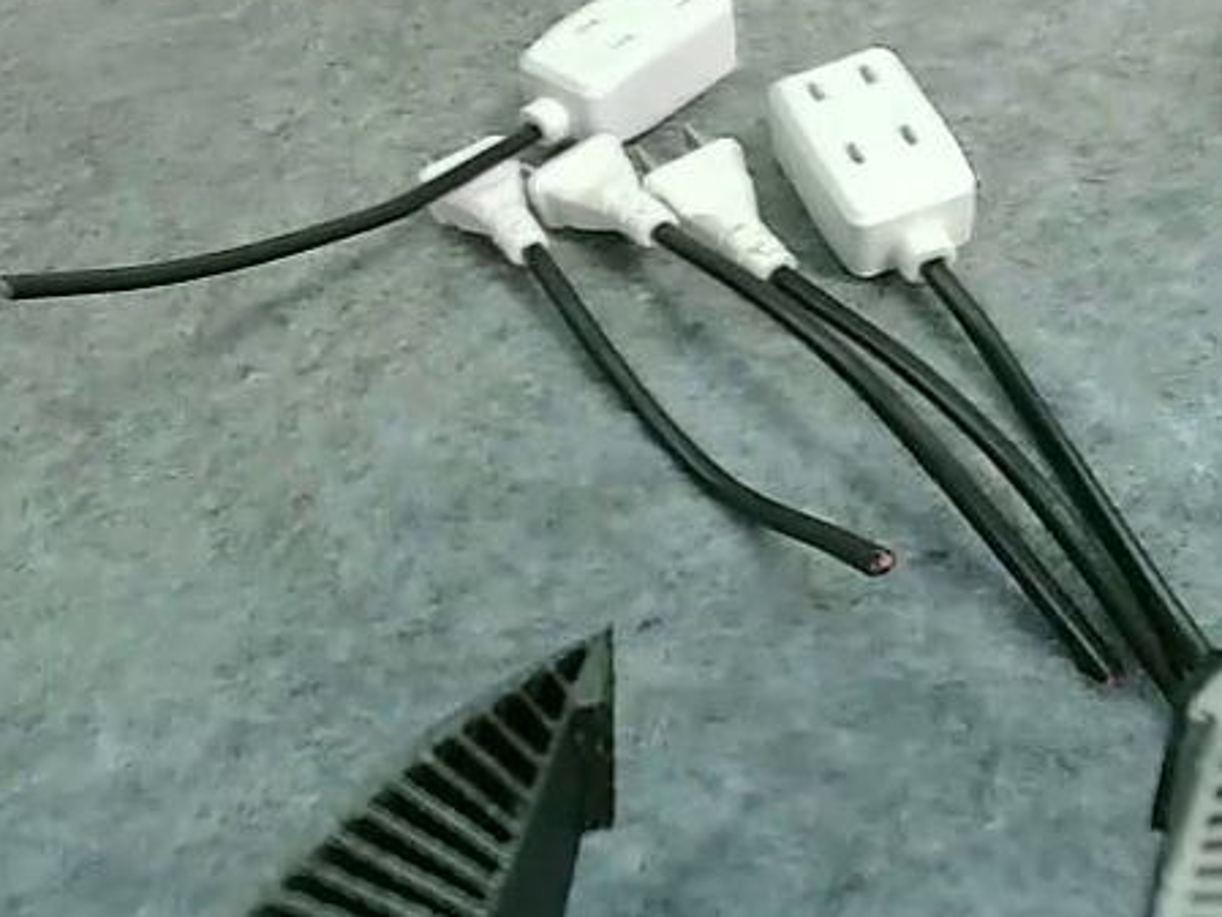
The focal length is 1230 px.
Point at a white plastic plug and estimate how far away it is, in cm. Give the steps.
Location: (880, 172)
Endpoints: (807, 205), (943, 125)
Size in pixels = sqrt((943 - 807)**2 + (205 - 125)**2) = 158 px
Physical size ~ 3.2 cm
Depth = focal length * physical size / size in pixels = 1230 * 3.2 / 158 = 24.9 cm
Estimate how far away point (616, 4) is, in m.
0.295
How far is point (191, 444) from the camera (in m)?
0.262
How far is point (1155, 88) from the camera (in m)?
0.276
